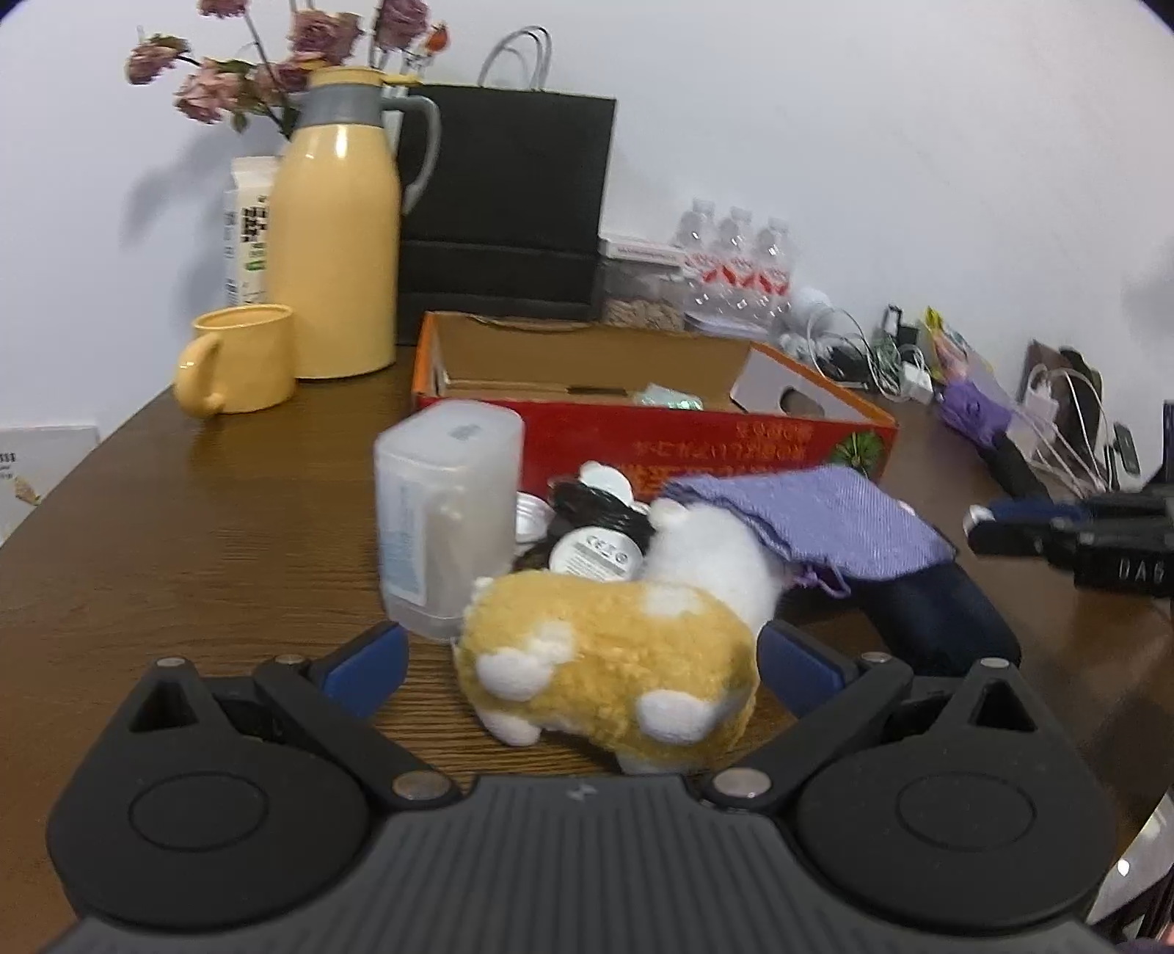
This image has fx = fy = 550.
camera to the yellow thermos jug at (x=336, y=190) distance pls
A) 15.9 inches B) 7.7 inches

A) 15.9 inches

Can u tell how long the translucent plastic container at (x=446, y=468) is
A) 3.9 inches B) 7.1 inches C) 12.6 inches

A) 3.9 inches

Not the pixel distance, the real one: how far is the translucent plastic container at (x=446, y=468) from the plush hamster at (x=646, y=667)?
A) 1.3 inches B) 1.8 inches C) 2.6 inches D) 3.7 inches

D) 3.7 inches

